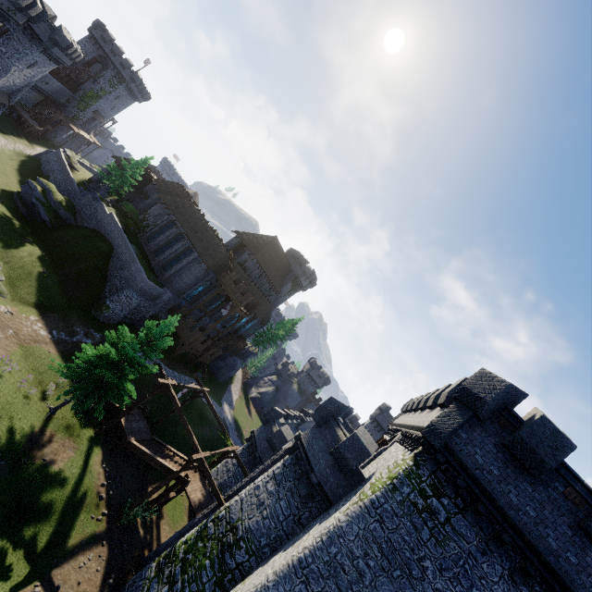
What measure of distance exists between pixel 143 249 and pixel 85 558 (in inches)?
1335

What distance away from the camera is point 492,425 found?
11547mm

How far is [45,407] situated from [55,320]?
381 inches

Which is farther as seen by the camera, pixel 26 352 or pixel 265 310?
pixel 265 310

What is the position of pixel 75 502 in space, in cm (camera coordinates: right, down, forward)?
(-1350, 1265, 1811)

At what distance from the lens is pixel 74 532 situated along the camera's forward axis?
17188 mm

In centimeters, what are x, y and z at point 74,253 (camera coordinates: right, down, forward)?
(-2582, -491, 3450)

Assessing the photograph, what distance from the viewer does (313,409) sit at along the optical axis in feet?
247

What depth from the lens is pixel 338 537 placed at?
11.6m

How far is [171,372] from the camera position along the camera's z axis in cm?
3634

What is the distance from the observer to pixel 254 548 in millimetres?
15641

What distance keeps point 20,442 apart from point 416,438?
22721 millimetres

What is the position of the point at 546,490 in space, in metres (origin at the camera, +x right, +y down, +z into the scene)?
(8.88, 6.91, 10.51)

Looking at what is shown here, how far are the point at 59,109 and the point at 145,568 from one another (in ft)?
256

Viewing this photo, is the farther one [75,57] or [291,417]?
[75,57]

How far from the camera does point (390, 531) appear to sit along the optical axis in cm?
1134

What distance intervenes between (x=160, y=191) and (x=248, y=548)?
5011cm

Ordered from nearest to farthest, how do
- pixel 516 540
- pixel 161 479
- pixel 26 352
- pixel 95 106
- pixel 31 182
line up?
pixel 516 540
pixel 26 352
pixel 161 479
pixel 31 182
pixel 95 106

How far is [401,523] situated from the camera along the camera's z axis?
1137 cm

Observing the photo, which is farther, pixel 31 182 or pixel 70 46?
pixel 70 46

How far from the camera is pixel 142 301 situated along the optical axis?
35031 mm

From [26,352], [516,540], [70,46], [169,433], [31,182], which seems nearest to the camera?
[516,540]

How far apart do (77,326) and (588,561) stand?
1444 inches
